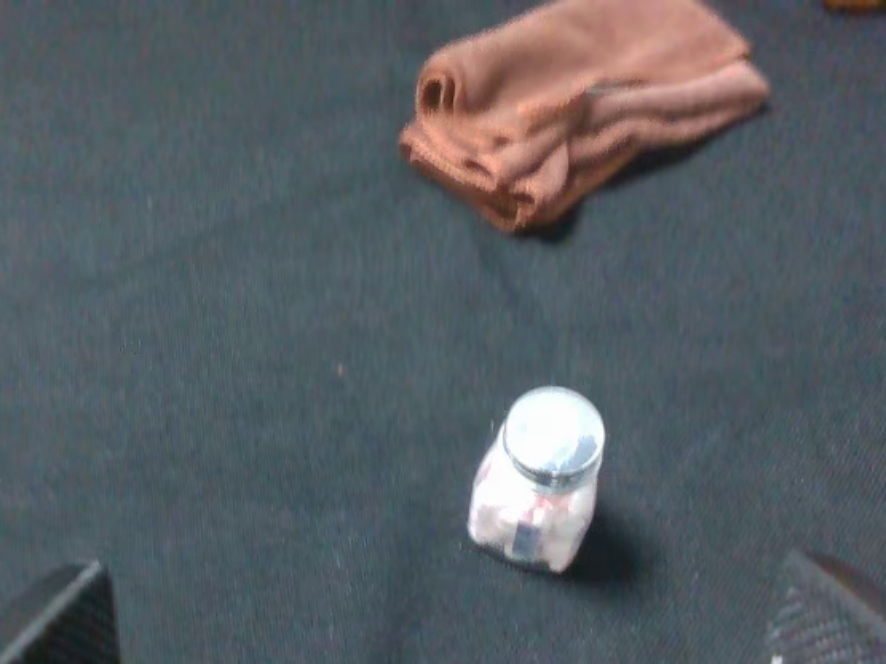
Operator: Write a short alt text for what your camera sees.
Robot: A small jar with a silvery lid and a folded brownish-orange cloth lie on a dark fabric surface.
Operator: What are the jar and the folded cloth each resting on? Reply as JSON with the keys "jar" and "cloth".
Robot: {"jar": "dark fabric surface", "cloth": "dark fabric surface"}
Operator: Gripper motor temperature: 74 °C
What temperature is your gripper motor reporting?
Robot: 74 °C
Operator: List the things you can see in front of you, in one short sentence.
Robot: I can see a small lidded jar, a folded brownish-orange cloth, a dark fabric surface, the tips of my gripper and a bit of an orange-brown object at the top right edge.
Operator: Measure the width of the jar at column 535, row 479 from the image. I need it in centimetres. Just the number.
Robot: 4
